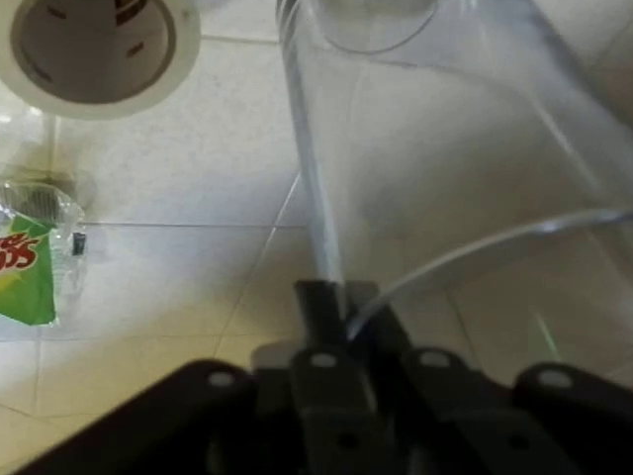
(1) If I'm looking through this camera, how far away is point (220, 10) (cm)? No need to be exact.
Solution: Its depth is about 25 cm.
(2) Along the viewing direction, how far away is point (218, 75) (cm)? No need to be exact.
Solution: Roughly 27 cm.
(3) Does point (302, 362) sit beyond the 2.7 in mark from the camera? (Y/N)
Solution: Y
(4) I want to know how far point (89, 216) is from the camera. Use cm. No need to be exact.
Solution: 32 cm or so.
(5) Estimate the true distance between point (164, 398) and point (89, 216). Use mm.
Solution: Just about 222 mm.
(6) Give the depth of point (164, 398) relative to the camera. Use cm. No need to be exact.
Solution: 11 cm from the camera.
